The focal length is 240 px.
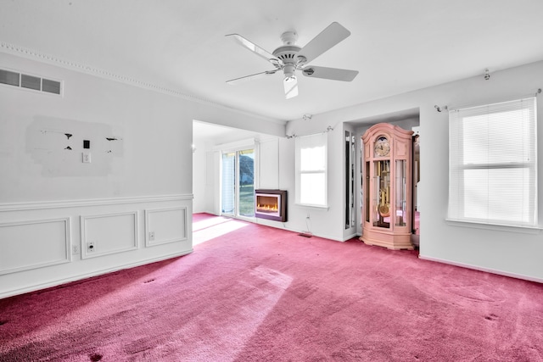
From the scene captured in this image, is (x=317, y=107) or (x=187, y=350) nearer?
(x=187, y=350)

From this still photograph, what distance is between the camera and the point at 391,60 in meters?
2.71

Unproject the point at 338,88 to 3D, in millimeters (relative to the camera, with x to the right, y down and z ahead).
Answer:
(1003, -1376, 3562)

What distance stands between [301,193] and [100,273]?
3.67 m

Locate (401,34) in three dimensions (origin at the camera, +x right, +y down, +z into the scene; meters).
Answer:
(1.20, -1.35, 2.20)

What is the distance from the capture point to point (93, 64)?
9.09ft

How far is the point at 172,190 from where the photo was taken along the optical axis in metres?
3.66

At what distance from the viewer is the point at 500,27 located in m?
2.10

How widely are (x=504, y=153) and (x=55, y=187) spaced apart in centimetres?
530

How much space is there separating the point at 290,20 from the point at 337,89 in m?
1.82

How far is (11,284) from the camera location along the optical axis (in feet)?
8.04

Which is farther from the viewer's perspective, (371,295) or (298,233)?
(298,233)

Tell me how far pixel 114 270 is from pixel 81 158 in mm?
1474

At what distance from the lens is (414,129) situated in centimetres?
418

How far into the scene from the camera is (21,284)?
250cm

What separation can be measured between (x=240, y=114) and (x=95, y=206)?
2815 mm

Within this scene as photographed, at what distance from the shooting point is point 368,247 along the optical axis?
4.21 metres

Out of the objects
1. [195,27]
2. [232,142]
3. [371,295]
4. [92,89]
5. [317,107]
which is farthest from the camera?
[232,142]

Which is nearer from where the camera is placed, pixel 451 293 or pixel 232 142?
pixel 451 293

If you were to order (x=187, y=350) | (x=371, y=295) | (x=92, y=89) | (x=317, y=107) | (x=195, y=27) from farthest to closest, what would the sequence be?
(x=317, y=107), (x=92, y=89), (x=371, y=295), (x=195, y=27), (x=187, y=350)

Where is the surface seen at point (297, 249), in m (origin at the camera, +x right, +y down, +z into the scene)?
(0.44, 1.16, 4.05)

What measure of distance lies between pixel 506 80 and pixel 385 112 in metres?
1.44

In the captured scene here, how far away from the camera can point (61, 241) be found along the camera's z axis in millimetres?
2721
